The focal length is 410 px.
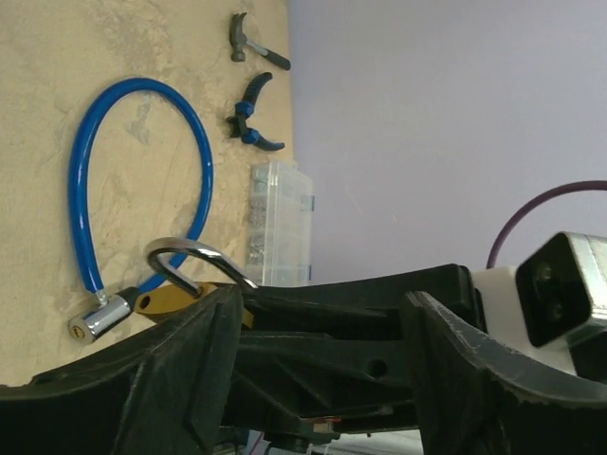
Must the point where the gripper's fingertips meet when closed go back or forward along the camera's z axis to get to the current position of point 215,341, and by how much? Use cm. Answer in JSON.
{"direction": "back", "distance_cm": 2.8}

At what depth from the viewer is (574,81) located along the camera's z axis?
57.7 centimetres

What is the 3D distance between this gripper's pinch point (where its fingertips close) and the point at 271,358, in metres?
0.046

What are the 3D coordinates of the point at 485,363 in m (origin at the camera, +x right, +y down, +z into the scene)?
(0.035, 0.027, 0.076)

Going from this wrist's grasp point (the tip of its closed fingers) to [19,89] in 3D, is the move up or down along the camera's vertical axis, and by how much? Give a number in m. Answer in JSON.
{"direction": "up", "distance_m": 0.124}

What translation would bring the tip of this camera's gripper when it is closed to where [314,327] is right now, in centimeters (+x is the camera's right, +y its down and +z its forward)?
(-0.2, 1.9, 3.3)

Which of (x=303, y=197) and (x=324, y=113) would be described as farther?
(x=324, y=113)

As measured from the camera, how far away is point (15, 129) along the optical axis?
0.307 m

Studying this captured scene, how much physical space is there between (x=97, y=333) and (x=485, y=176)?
0.573 metres

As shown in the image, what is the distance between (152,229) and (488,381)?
0.404m

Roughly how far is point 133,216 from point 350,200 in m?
0.415

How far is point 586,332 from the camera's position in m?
0.147

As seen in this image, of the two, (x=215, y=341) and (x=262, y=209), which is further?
(x=262, y=209)

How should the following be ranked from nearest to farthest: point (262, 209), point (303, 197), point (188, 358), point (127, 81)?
point (188, 358) → point (127, 81) → point (262, 209) → point (303, 197)

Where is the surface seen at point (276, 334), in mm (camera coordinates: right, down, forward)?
(-11, 45, 173)

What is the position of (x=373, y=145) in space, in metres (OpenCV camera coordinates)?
(0.124, -0.144, 0.711)

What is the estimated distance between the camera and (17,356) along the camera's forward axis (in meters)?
0.310

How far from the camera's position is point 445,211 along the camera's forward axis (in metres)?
0.668

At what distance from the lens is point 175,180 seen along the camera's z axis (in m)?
0.458

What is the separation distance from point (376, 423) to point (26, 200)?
28.9cm

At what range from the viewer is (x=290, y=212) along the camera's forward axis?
2.068 feet

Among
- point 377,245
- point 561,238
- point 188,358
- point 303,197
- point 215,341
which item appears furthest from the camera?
point 377,245

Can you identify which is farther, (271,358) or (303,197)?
(303,197)

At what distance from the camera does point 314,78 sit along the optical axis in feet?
2.449

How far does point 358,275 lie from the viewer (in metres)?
0.741

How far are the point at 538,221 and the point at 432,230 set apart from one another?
6.59 inches

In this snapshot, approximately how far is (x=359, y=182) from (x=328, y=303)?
56.4 cm
